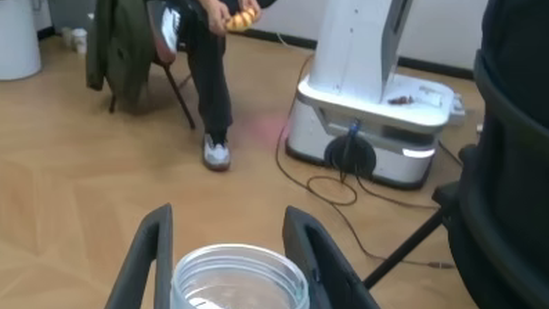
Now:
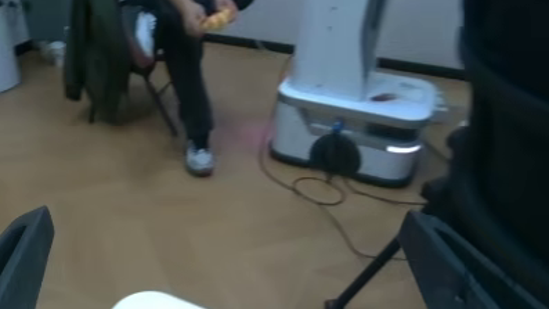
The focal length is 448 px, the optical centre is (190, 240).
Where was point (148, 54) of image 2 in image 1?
[172, 49]
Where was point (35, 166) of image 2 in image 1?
[56, 154]
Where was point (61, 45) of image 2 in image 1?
[83, 32]
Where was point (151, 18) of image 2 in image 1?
[176, 14]
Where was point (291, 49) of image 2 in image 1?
[312, 45]
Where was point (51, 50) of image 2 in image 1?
[74, 37]
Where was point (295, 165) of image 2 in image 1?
[310, 163]
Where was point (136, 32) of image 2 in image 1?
[161, 27]
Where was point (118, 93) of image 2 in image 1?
[139, 84]
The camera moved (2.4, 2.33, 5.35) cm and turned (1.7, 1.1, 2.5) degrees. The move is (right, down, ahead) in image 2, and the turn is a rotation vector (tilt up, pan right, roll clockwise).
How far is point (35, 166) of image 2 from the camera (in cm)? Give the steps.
Same point in image 1: (56, 154)
Lens distortion: small
With the camera's turn undone = (56, 154) rotated by (-1.7, -1.1, -2.5) degrees = (44, 173)
Shift in x = 44 - 35 = 9 px, too small to triangulate
Depth ≈ 185.9 cm
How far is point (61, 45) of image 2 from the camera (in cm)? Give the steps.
Same point in image 1: (83, 32)
Lens distortion: small
With the camera's turn undone = (83, 32) rotated by (-1.7, -1.1, -2.5) degrees = (67, 52)
Shift in y = 52 - 45 = 7 px, too small to triangulate
Depth ≈ 270.5 cm
